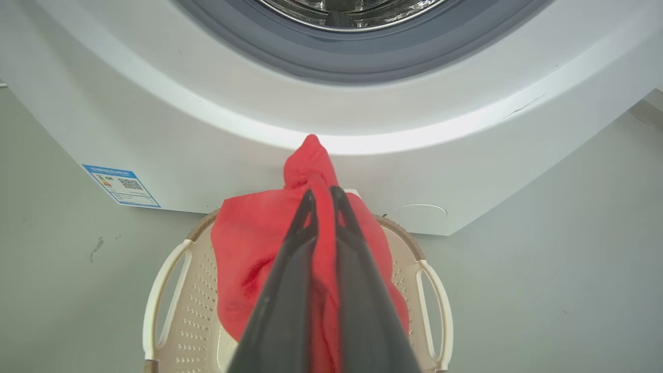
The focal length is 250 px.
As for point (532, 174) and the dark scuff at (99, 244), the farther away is the dark scuff at (99, 244).
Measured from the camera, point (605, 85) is 21.9 cm away.
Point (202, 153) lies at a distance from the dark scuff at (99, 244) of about 29.7 cm.
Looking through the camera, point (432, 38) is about 21.9 cm away.
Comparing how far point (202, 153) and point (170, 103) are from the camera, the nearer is point (170, 103).
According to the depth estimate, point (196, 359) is 32.0 cm from the camera.
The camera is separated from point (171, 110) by 25.8 cm.
